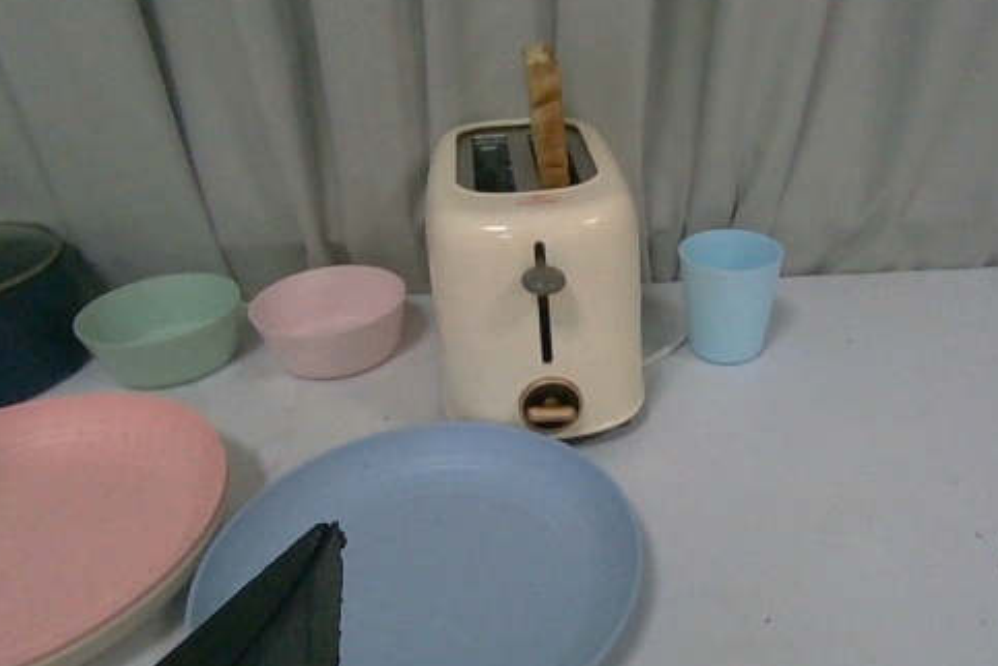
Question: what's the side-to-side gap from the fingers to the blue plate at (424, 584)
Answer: From here, 9.0 cm to the left.

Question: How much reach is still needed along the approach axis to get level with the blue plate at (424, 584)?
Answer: Roughly 23.5 cm ahead of the tips.

